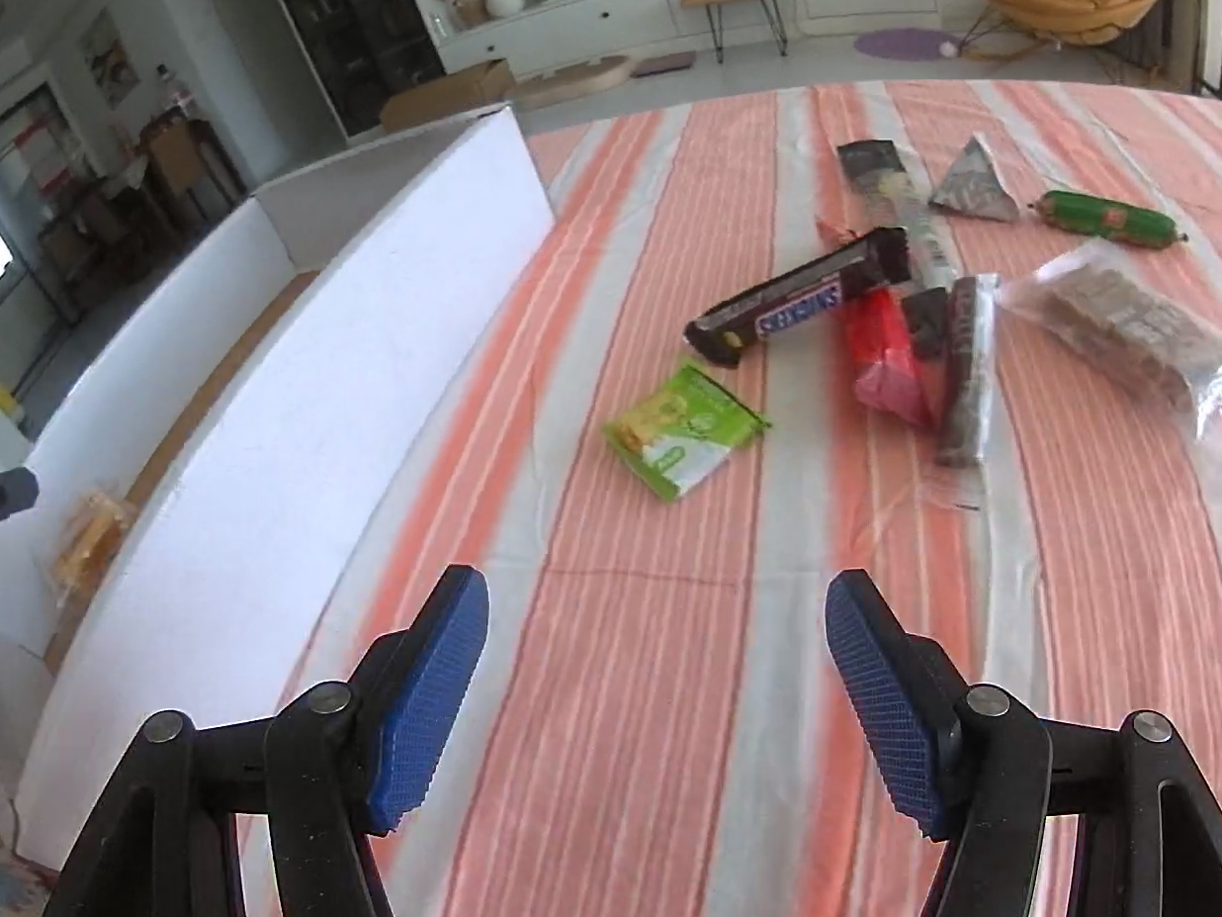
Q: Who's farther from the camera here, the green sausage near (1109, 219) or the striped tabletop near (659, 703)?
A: The green sausage
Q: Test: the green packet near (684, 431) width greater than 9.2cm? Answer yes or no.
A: No
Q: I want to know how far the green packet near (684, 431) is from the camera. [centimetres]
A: About 25.8cm
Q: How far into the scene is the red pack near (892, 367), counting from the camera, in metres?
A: About 0.239m
